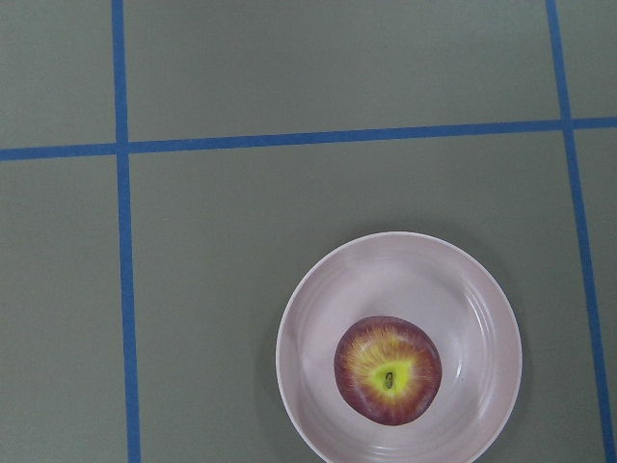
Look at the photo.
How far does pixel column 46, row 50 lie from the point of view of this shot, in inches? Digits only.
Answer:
15.6
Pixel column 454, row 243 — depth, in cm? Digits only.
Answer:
40.1
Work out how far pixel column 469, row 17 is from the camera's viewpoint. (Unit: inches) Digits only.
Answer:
16.6
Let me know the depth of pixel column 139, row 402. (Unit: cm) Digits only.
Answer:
37.3
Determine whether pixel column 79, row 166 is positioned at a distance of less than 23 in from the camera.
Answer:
yes
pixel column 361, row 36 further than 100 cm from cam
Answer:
no
